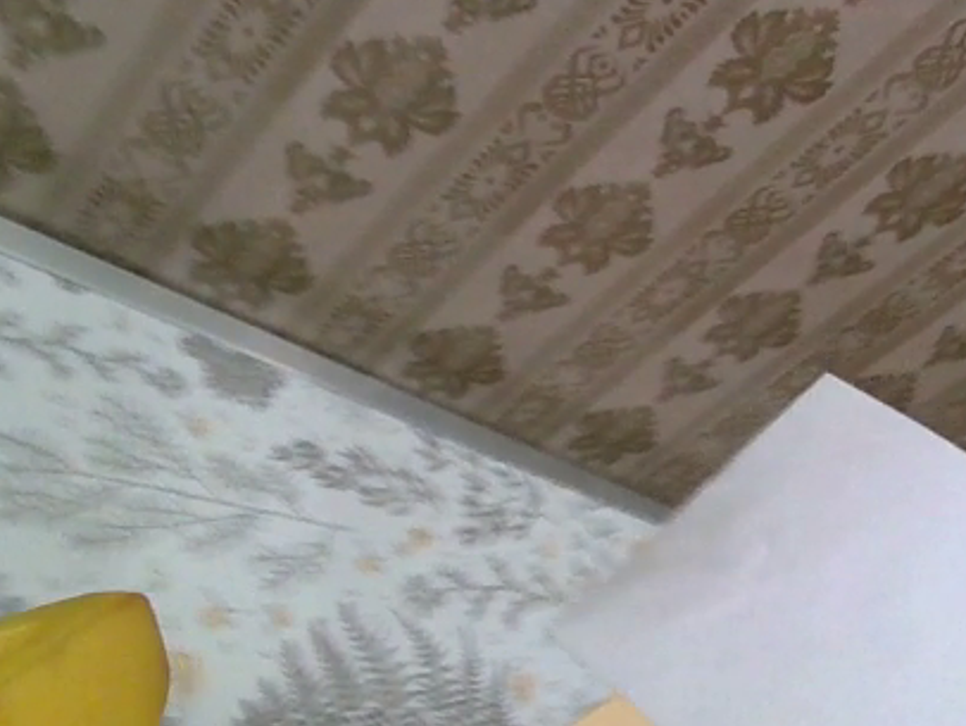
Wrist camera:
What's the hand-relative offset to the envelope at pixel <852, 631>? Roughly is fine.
2 inches to the right; 3 inches down; 3 inches forward
